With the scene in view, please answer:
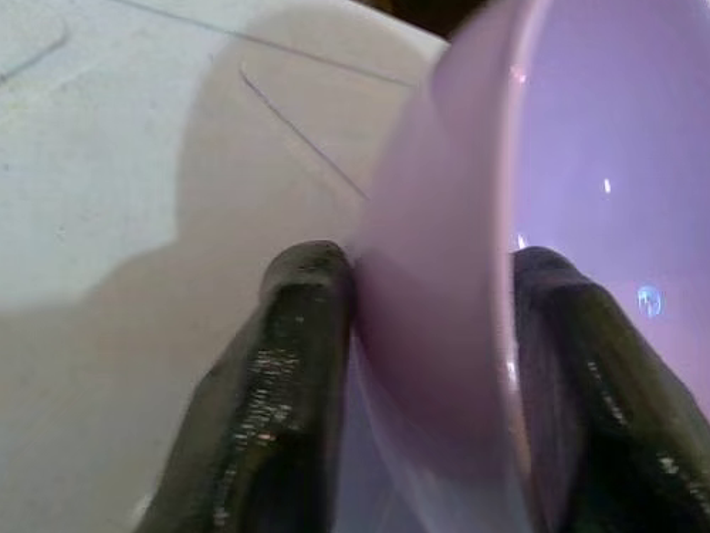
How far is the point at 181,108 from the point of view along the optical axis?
120 mm

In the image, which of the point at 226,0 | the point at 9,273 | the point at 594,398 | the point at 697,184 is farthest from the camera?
the point at 697,184

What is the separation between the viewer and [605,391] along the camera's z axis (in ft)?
0.205

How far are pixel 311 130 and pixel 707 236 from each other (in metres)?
0.125

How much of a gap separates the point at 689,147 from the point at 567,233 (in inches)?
1.68

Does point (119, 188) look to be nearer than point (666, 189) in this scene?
Yes

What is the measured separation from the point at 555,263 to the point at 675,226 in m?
0.114

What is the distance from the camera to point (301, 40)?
0.503 feet

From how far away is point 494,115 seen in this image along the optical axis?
74 millimetres

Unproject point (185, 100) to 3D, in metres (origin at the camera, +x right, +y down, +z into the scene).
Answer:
(-0.035, -0.035, 0.121)

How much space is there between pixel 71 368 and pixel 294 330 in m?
0.042

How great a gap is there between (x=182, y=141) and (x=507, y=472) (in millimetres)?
87

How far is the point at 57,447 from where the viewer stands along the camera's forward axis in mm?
87

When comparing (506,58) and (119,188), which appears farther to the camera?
(119,188)

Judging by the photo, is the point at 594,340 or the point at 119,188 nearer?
the point at 594,340

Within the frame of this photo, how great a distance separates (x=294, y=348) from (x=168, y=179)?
59 millimetres

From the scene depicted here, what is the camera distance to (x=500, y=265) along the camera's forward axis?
6.8 cm

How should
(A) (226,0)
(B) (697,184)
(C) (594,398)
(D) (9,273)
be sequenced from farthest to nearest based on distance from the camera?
(B) (697,184) > (A) (226,0) > (D) (9,273) > (C) (594,398)

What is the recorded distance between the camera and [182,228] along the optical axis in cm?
11.1

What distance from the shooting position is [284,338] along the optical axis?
71 mm

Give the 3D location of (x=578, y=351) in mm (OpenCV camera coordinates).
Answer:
(26, 10, 66)

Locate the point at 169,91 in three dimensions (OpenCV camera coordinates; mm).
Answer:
(-38, -36, 119)

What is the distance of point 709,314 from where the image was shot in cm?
17.7
